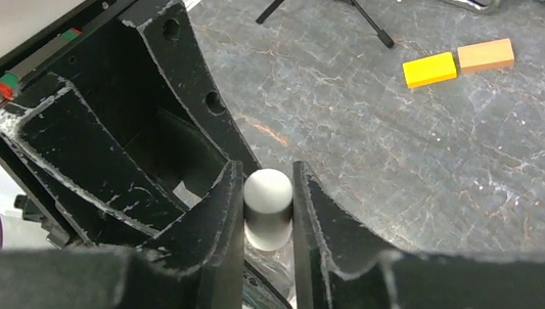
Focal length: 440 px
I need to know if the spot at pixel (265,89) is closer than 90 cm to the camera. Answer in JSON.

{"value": true}

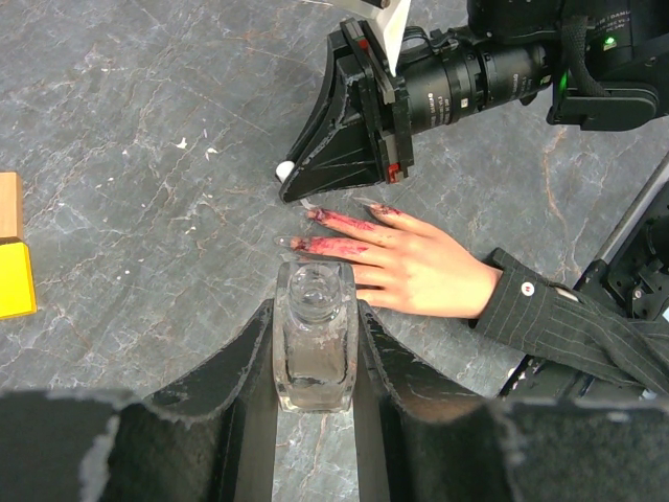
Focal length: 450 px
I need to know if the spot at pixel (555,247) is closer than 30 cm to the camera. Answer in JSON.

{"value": false}

